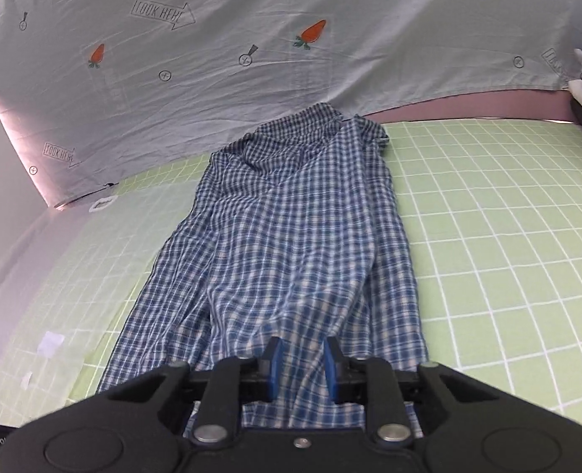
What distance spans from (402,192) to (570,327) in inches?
9.84

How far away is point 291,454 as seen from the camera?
0.153ft

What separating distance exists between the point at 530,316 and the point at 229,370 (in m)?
0.241

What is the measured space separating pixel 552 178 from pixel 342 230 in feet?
1.091

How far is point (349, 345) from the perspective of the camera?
8.49 inches

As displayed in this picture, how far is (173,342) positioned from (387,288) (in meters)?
0.183

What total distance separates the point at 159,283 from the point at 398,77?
21.30 inches

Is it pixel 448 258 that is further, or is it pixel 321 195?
pixel 321 195

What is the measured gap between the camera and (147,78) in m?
0.577

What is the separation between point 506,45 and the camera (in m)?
0.432

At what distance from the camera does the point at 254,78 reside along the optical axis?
0.563 meters

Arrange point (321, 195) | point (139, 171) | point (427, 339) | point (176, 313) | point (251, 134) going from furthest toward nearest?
point (139, 171), point (251, 134), point (321, 195), point (176, 313), point (427, 339)

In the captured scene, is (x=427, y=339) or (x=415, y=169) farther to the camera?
(x=415, y=169)

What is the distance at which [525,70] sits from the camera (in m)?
0.449

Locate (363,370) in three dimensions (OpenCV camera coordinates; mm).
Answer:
(22, 41, 87)

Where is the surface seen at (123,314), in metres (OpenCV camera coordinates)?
(-0.198, 0.086, 0.320)

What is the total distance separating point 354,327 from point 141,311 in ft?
0.711

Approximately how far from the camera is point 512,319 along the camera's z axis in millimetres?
197

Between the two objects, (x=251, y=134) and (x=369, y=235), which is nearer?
(x=369, y=235)

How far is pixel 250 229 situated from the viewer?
0.964ft

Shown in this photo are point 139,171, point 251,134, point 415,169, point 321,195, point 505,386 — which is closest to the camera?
point 505,386

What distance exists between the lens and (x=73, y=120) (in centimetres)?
62.9

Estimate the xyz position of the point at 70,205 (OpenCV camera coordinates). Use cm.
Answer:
(-64.7, -10.6, 74.8)
